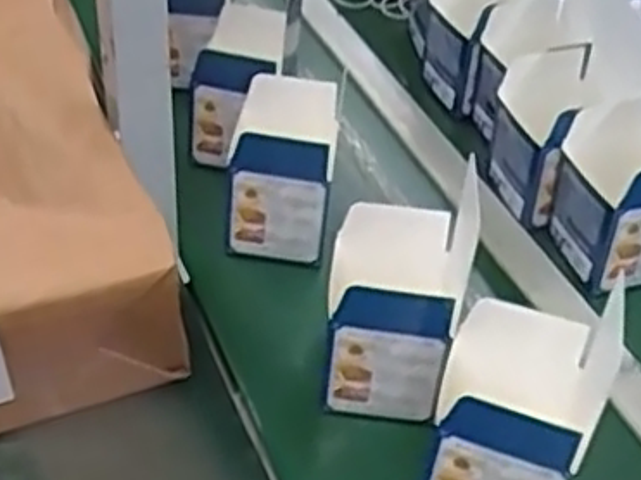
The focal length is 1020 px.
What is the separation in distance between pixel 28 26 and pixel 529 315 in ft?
1.45

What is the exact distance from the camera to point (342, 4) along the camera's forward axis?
111.1 centimetres

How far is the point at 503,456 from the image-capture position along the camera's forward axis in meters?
0.60

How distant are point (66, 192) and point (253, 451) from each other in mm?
213

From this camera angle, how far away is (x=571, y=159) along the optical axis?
2.665ft

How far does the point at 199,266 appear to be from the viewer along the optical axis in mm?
872

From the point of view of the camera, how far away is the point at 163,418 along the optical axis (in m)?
0.72

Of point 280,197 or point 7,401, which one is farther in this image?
point 280,197

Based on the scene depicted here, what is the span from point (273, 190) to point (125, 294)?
17.3cm

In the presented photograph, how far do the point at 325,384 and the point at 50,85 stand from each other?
0.29m

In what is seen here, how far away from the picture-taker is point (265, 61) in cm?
80.6

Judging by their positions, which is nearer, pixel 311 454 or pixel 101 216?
pixel 101 216

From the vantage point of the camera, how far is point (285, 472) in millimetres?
778

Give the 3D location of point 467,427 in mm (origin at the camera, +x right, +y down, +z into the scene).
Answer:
(83, 106, 591)

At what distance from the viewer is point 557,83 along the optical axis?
87.0cm

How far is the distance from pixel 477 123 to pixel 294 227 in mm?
238

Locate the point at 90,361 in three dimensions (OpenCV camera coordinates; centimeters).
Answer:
(-15.1, 8.0, 66.5)

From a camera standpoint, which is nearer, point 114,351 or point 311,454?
point 114,351

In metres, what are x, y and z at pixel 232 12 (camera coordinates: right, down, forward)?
(-0.076, -0.195, 0.860)

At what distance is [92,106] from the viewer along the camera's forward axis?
0.74 meters

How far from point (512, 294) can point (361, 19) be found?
560mm
